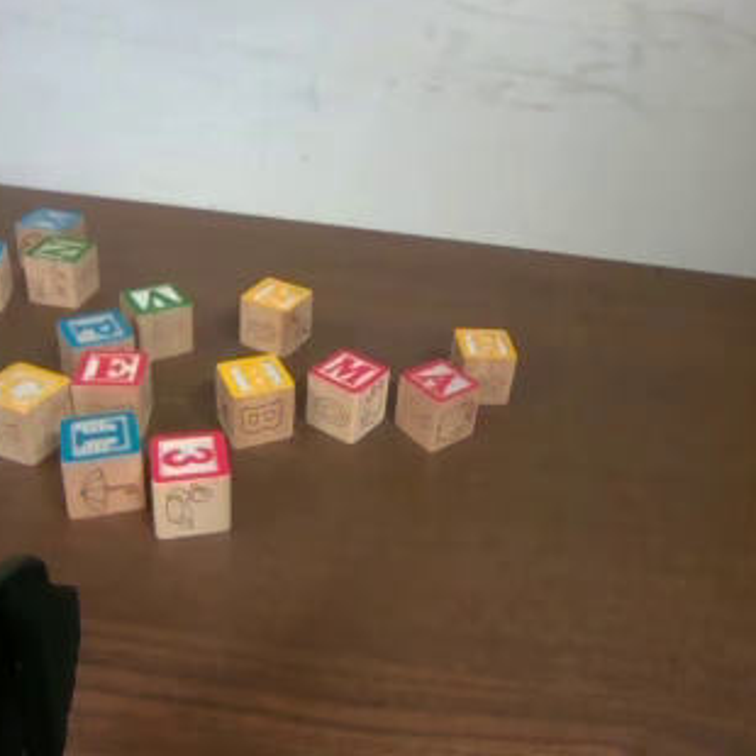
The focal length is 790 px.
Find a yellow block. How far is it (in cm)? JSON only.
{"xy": [252, 376], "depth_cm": 38.2}
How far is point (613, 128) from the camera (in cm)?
59.0
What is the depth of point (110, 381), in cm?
36.1
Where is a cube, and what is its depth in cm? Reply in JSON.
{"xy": [193, 479], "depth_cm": 31.6}
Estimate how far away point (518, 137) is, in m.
0.594
